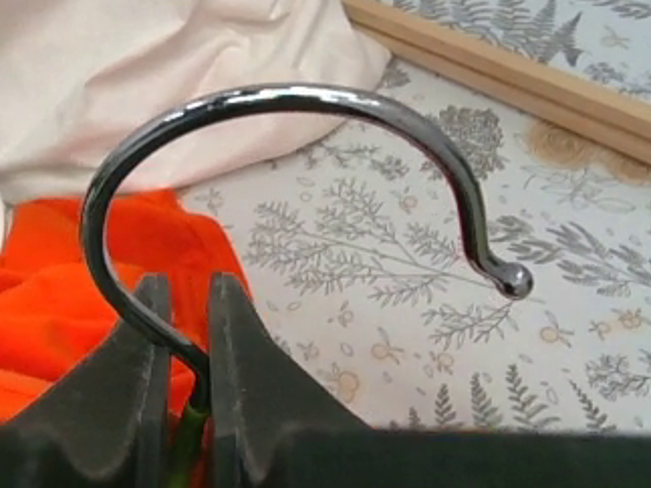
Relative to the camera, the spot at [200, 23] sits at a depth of 19.1 inches.
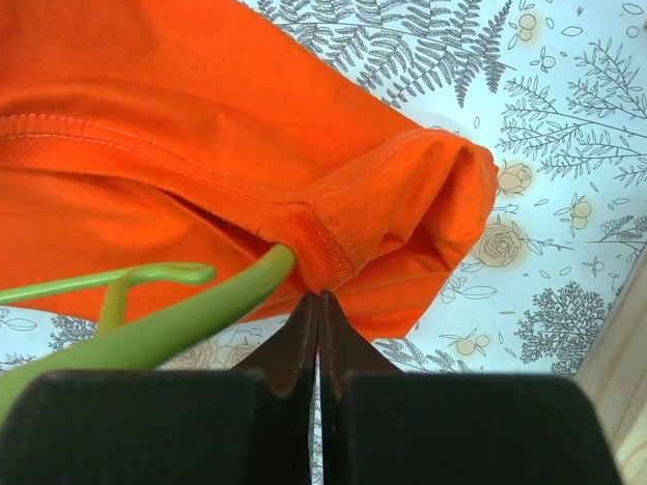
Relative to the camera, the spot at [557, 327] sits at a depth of 9.9 inches.
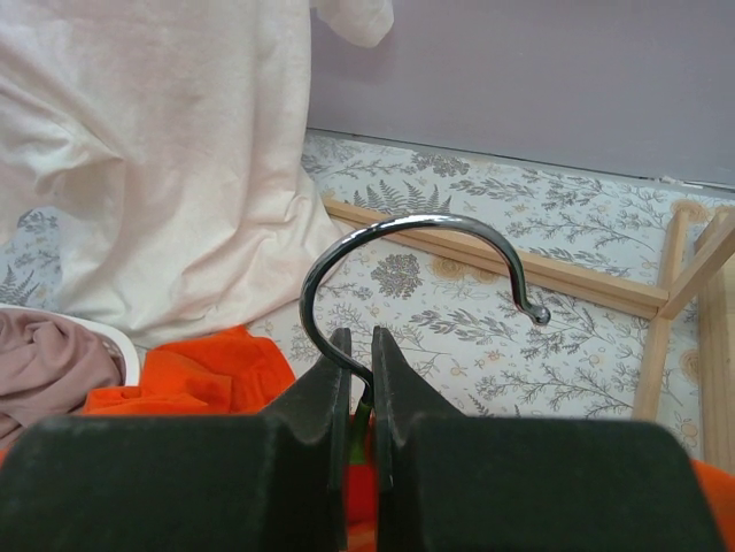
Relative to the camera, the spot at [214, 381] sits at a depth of 15.6 inches.
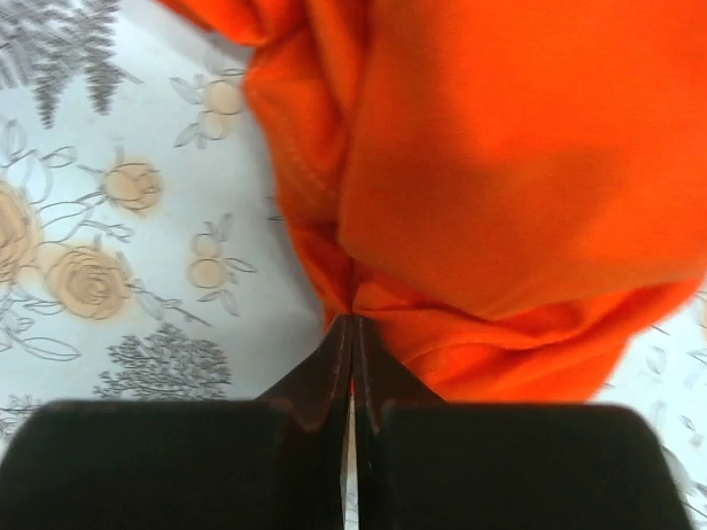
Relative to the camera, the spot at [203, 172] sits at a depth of 6.1 inches.
